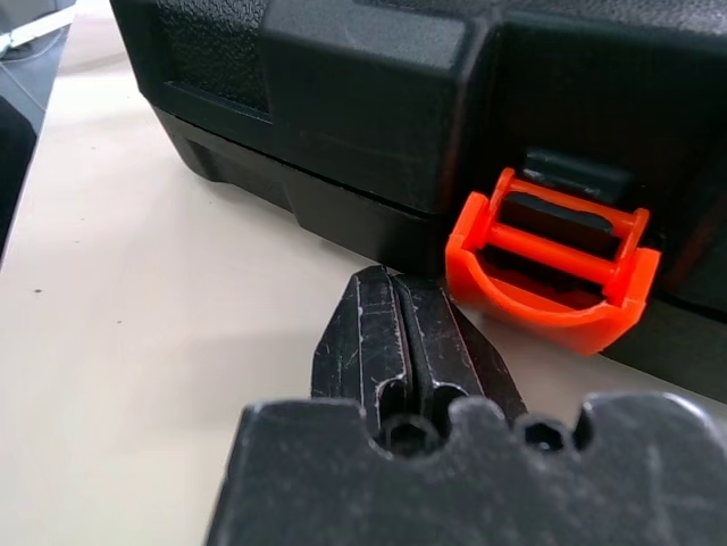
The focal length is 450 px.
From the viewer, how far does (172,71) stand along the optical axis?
0.318 feet

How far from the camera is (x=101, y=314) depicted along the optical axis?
0.111 meters

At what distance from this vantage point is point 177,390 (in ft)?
0.318

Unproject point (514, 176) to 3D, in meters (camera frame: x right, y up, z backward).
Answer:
(0.024, 0.014, -0.070)

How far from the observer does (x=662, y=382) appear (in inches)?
3.44

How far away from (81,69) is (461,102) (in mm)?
205

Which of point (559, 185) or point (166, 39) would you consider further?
point (166, 39)

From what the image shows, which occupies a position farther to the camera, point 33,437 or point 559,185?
point 33,437

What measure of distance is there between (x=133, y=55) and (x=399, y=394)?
0.308ft

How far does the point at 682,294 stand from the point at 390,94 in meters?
0.054

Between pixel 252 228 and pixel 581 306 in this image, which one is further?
pixel 252 228

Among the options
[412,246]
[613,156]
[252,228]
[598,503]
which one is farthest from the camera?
[252,228]

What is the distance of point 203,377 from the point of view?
9.8 centimetres

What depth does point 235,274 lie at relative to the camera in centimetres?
11.4

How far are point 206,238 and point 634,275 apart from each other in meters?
0.102

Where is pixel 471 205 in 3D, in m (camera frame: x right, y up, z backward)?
(0.017, 0.010, -0.068)

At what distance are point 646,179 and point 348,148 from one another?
46mm

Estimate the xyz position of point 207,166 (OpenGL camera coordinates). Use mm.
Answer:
(-43, 28, -125)

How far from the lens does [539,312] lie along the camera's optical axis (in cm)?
6.5

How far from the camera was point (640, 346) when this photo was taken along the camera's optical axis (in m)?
0.083

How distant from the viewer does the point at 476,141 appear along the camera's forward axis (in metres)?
0.072

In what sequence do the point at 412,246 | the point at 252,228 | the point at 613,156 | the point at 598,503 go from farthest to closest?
the point at 252,228 > the point at 412,246 > the point at 613,156 > the point at 598,503

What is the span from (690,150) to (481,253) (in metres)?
0.031
